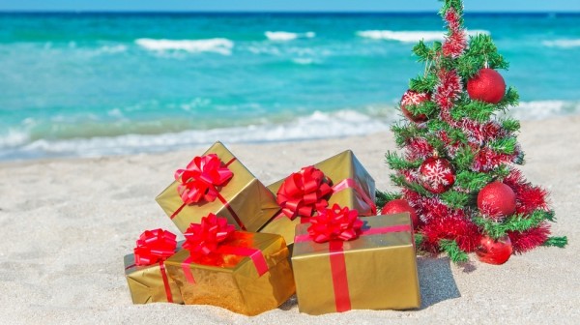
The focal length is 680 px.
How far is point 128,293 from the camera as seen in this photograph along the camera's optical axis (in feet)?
10.4

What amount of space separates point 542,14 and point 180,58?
58876 millimetres

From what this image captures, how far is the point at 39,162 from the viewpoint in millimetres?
6500

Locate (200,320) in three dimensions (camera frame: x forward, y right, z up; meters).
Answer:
(2.69, -0.35, -0.62)

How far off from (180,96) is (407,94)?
304 inches

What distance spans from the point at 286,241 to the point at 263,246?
10.4 inches

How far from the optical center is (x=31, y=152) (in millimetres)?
7160

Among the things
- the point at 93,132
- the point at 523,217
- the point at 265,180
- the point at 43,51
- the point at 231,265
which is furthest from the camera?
the point at 43,51

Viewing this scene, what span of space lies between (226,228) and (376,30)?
2728 centimetres

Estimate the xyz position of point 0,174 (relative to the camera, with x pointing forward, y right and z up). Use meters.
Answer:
(5.98, -2.53, -0.11)

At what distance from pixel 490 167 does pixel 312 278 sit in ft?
3.45

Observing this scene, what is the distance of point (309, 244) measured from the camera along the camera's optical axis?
8.74ft

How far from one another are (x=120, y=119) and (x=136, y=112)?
0.45 m

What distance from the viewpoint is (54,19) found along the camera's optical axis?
2830 centimetres

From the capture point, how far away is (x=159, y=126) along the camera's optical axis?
834cm

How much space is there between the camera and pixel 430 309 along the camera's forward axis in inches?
108

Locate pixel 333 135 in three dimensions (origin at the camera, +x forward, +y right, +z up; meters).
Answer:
(7.83, 0.50, 0.30)

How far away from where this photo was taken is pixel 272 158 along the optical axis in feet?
19.8

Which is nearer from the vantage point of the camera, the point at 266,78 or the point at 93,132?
the point at 93,132

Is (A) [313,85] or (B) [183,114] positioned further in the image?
(A) [313,85]

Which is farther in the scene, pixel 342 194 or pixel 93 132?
pixel 93 132

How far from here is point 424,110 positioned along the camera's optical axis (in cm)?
310

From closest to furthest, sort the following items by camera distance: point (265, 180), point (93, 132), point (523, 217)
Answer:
point (523, 217) → point (265, 180) → point (93, 132)
